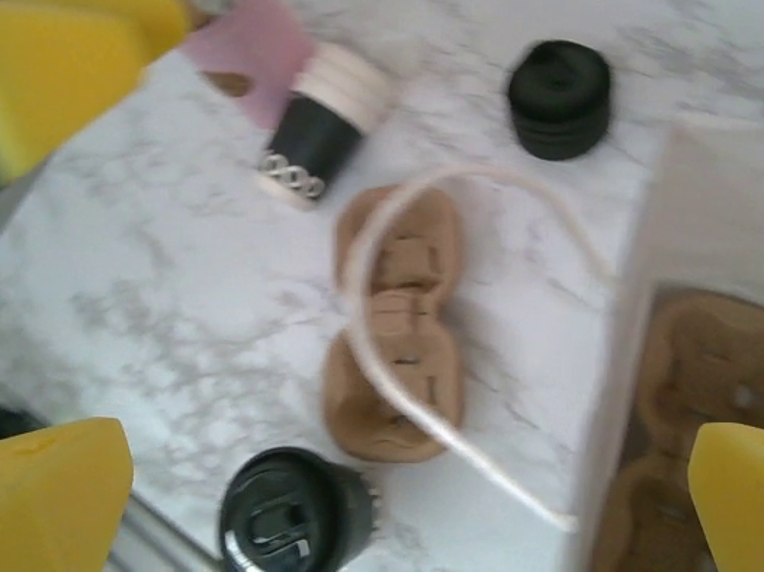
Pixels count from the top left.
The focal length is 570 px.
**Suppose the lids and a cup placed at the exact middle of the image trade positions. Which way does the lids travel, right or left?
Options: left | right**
left

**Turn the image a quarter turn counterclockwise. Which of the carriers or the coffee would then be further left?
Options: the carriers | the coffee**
the carriers

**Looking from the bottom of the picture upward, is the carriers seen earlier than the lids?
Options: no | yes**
yes

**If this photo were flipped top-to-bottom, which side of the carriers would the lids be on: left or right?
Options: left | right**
right

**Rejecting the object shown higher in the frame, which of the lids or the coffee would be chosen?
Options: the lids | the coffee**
the coffee

